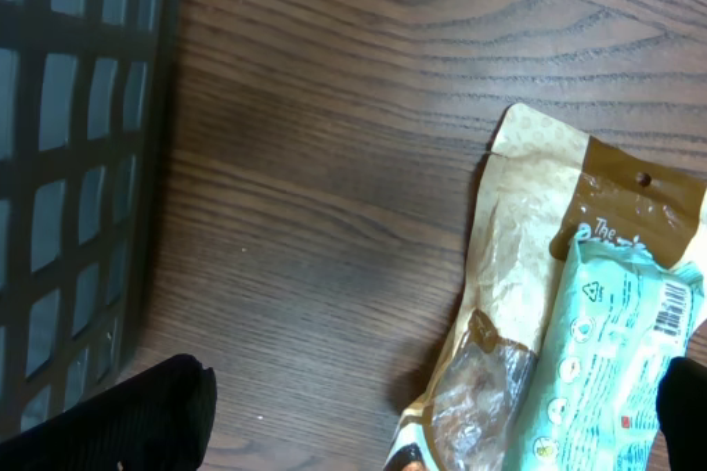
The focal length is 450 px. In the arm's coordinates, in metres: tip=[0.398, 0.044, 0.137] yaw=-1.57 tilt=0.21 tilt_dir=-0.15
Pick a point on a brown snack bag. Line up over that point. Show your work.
Brown snack bag: pixel (567, 187)
Where the gripper would land: (411, 218)
Gap right in the picture ≈ 0.075 m
Gap up in the picture ≈ 0.019 m
Picture right, in the arm's axes = (cos(yaw), sin(yaw)) = (cos(-1.57), sin(-1.57)) = (0.001, -1.000)
Picture up, in the arm's axes = (-sin(yaw), cos(yaw)) = (1.000, 0.001)
Move = gap right × picture right + gap up × picture up = 0.075 × (0.001, -1.000) + 0.019 × (1.000, 0.001) = (0.019, -0.075) m
Goal = tip + move = (0.398, 0.044) + (0.019, -0.075) = (0.417, -0.031) m
Length of the move = √(0.019² + (-0.075)²) = 0.077 m
Lined up before the move (within 0.02 m)? 0.077 ≥ 0.02, so no
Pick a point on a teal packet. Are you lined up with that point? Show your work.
Teal packet: pixel (627, 304)
Where the gripper would land: (411, 218)
Gap right in the picture ≈ 0.099 m
Gap up in the picture ≈ -0.030 m
Picture right, in the arm's axes = (cos(yaw), sin(yaw)) = (cos(-1.57), sin(-1.57)) = (0.001, -1.000)
Picture up, in the arm's axes = (-sin(yaw), cos(yaw)) = (1.000, 0.001)
Move = gap right × picture right + gap up × picture up = 0.099 × (0.001, -1.000) + (-0.030) × (1.000, 0.001) = (-0.030, -0.099) m
Goal = tip + move = (0.398, 0.044) + (-0.030, -0.099) = (0.368, -0.055) m
Length of the move = √((-0.030)² + (-0.099)²) = 0.103 m
Lined up (within 0.02 m)? 0.103 ≥ 0.02, so no
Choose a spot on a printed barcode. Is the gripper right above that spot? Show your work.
Printed barcode: pixel (673, 304)
Where the gripper would land: (411, 218)
Gap right in the picture ≈ 0.125 m
Gap up in the picture ≈ -0.034 m
Picture right, in the arm's axes = (cos(yaw), sin(yaw)) = (cos(-1.57), sin(-1.57)) = (0.001, -1.000)
Picture up, in the arm's axes = (-sin(yaw), cos(yaw)) = (1.000, 0.001)
Move = gap right × picture right + gap up × picture up = 0.125 × (0.001, -1.000) + (-0.034) × (1.000, 0.001) = (-0.034, -0.125) m
Goal = tip + move = (0.398, 0.044) + (-0.034, -0.125) = (0.364, -0.081) m
Length of the move = √((-0.034)² + (-0.125)²) = 0.130 m
Lined up (within 0.02 m)? 0.130 ≥ 0.02, so no
